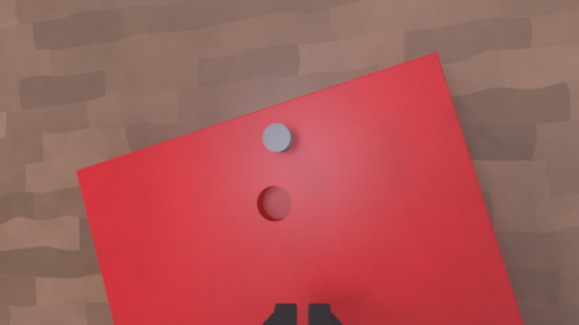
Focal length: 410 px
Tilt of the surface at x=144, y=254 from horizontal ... 0 deg
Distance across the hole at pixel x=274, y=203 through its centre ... 15 mm
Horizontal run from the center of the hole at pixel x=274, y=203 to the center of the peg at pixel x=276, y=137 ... 28 mm
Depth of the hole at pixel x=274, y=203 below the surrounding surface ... 10 mm
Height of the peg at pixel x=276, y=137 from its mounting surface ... 10 mm
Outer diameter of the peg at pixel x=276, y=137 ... 12 mm
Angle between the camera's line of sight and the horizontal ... 79 deg
